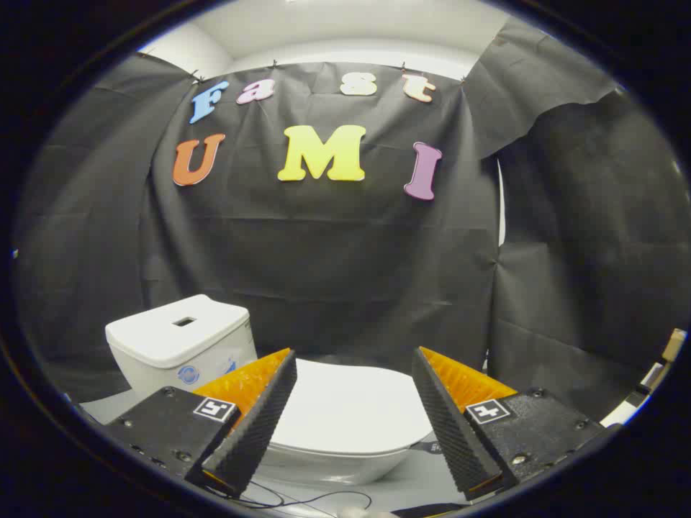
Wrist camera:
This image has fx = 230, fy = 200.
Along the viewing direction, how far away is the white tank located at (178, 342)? approximately 314mm
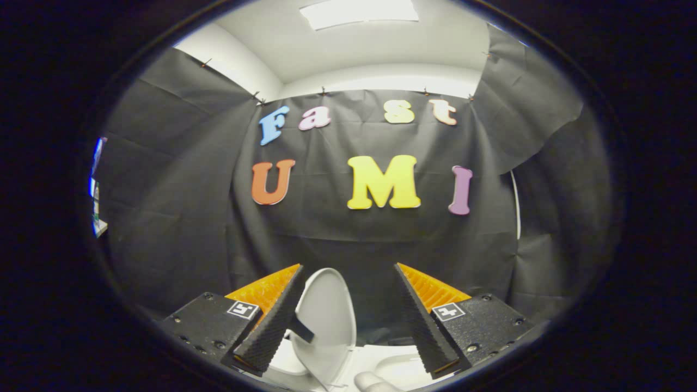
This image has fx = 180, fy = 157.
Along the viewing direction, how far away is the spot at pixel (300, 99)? approximately 1161mm
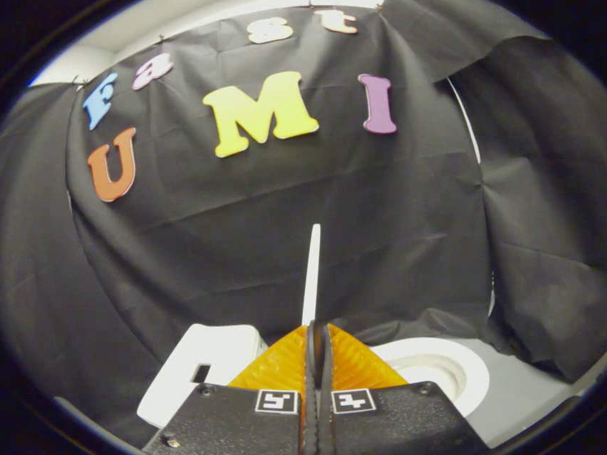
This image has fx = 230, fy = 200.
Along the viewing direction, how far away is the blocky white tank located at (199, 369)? approximately 318mm
